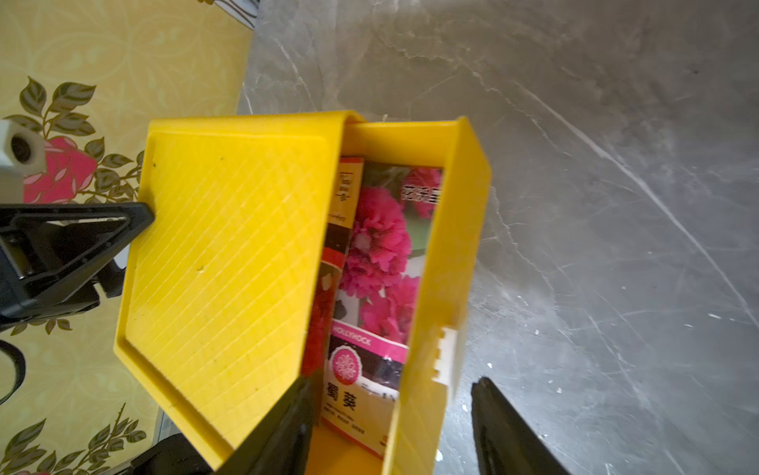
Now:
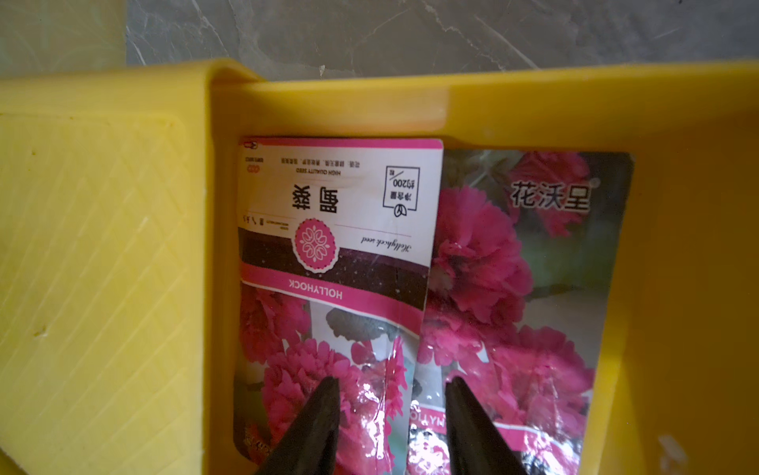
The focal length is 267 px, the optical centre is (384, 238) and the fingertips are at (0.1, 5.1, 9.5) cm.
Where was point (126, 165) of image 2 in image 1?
[282, 165]
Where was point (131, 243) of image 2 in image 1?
[276, 210]
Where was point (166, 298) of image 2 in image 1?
[293, 242]
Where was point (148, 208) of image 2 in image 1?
[291, 189]
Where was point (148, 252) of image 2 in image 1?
[286, 215]
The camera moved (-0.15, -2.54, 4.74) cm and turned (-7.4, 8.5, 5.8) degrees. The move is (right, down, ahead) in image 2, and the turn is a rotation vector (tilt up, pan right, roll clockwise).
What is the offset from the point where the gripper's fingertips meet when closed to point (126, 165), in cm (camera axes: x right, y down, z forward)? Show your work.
In image 1: (282, 165)
Lens distortion: small
Corrected for the turn = (282, 165) rotated by (7.4, -8.5, -5.8) degrees = (218, 133)
Shift in x = 218 − 126 = 92 px
Pixels from centre = 218 − 384 = -166 px
Depth = (focal length × move right − pixels from centre × move ahead) ÷ shift = (267 × (-0.15) − (-166) × 4.74) ÷ 92 = (-40.05 − (-786.84)) ÷ 92 = 746.79 ÷ 92 = 8.1 cm
Right of the camera = (x − centre x) × depth ÷ focal length = (126 − 384) × 8.1 ÷ 267 = -7.8 cm
Down from the camera = (y − centre y) × depth ÷ focal length = (165 − 238) × 8.1 ÷ 267 = -2.2 cm
Offset = (right, down, depth) − fingertips = (-7.8, -2.2, 8.1) − (0.1, 5.1, 9.5) = (-7.9, -7.3, -1.4) cm
Between the fingers? no
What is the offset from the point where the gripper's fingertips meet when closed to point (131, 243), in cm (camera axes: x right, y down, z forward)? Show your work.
In image 1: (276, 210)
Lens distortion: small
Corrected for the turn = (276, 210) rotated by (7.4, -8.5, -5.8) degrees = (219, 185)
Shift in x = 219 − 131 = 88 px
Pixels from centre = 219 − 384 = -165 px
Depth = (focal length × move right − pixels from centre × move ahead) ÷ shift = (267 × (-0.15) − (-165) × 4.74) ÷ 88 = (-40.05 − (-782.1)) ÷ 88 = 742.05 ÷ 88 = 8.4 cm
Right of the camera = (x − centre x) × depth ÷ focal length = (131 − 384) × 8.4 ÷ 267 = -8.0 cm
Down from the camera = (y − centre y) × depth ÷ focal length = (243 − 238) × 8.4 ÷ 267 = 0.2 cm
Offset = (right, down, depth) − fingertips = (-8.0, 0.2, 8.4) − (0.1, 5.1, 9.5) = (-8.1, -4.9, -1.1) cm
Between the fingers? no
